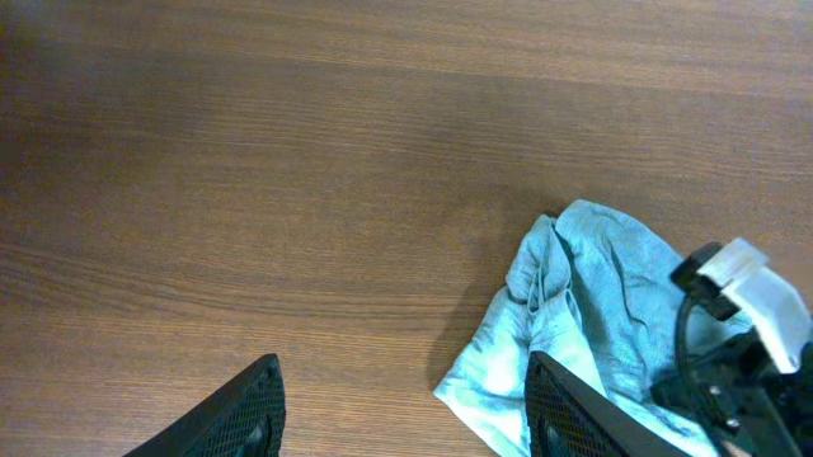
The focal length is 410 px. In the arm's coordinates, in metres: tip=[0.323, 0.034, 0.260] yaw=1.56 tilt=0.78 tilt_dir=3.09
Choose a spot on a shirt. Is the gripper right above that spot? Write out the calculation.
Shirt: at (597, 292)
Going straight down, the gripper lands at: (395, 370)
Error right in the picture ≈ 0.180 m
Error up in the picture ≈ 0.066 m
Picture right, in the arm's axes = (cos(yaw), sin(yaw)) = (cos(1.56), sin(1.56)) = (0.011, 1.000)
Picture up, in the arm's axes = (-sin(yaw), cos(yaw)) = (-1.000, 0.011)
Move = error right × picture right + error up × picture up = 0.180 × (0.011, 1.000) + 0.066 × (-1.000, 0.011) = (-0.064, 0.181) m
Target = tip + move = (0.323, 0.034) + (-0.064, 0.181) = (0.259, 0.215) m
Length of the move = √((-0.064)² + 0.181²) = 0.192 m
Lined up (within 0.02 m)? 0.192 ≥ 0.02, so no
